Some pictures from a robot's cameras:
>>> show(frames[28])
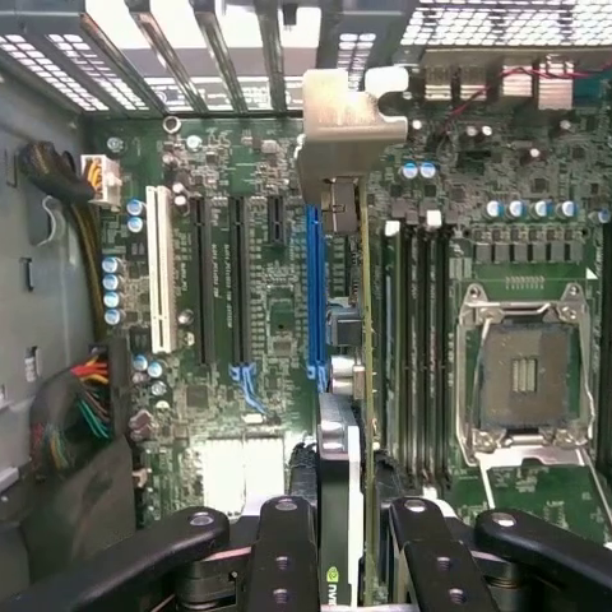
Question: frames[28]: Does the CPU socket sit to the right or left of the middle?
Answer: right

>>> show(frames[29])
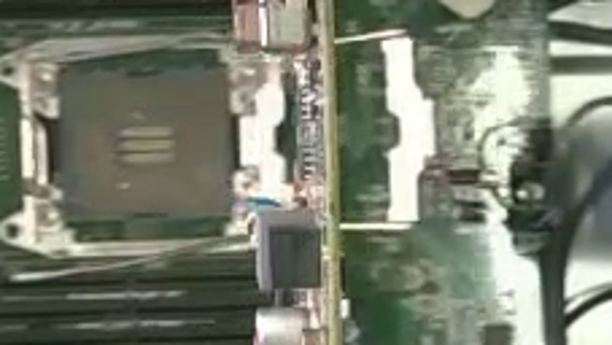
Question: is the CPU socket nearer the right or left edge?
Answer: left

